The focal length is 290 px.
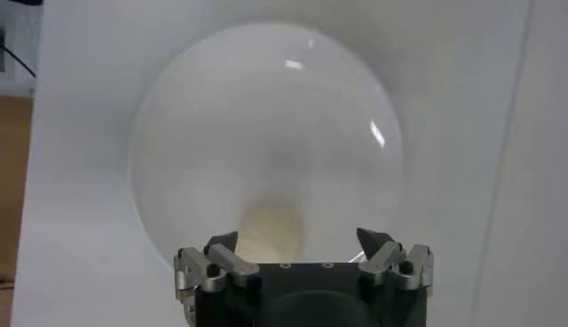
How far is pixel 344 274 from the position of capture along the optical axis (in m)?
0.16

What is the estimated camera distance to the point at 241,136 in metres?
0.33

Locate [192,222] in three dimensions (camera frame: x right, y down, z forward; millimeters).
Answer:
(-105, 60, 326)

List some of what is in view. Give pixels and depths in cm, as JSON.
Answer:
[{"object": "bun", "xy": [273, 227], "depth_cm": 35.1}]

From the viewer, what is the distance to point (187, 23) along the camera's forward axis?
0.32 metres

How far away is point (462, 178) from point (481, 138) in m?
0.06

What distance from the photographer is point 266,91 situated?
332 mm

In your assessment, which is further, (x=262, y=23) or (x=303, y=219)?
(x=303, y=219)

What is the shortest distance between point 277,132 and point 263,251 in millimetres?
142

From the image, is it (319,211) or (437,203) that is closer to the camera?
(319,211)

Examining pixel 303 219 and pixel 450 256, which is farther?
pixel 450 256

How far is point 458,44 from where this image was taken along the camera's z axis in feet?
1.29

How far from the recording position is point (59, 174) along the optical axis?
0.982ft

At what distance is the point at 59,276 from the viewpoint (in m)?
0.31

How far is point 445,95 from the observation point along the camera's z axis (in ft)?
1.29

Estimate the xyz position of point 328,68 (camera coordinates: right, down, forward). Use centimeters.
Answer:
(4.9, -11.5, 33.7)

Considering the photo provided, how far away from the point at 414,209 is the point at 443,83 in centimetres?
17.3

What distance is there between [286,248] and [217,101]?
0.19 meters
